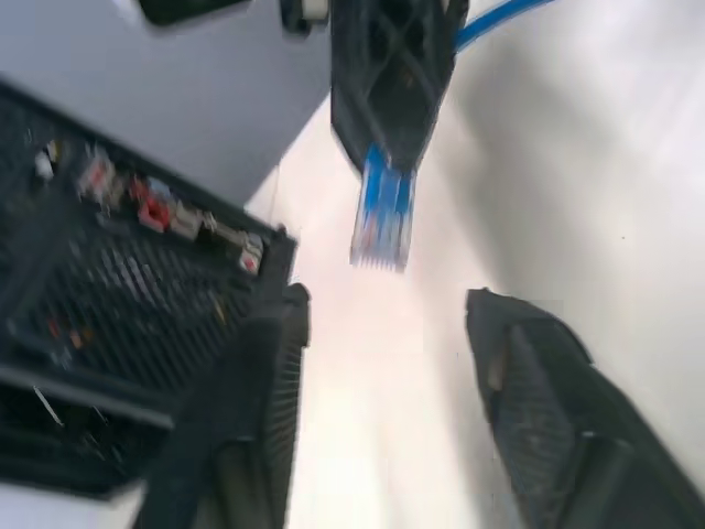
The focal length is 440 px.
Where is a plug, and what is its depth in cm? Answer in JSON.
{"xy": [383, 222], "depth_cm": 8.4}
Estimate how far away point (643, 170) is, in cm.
14.9
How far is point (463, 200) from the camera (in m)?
0.23
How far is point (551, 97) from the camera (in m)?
0.21
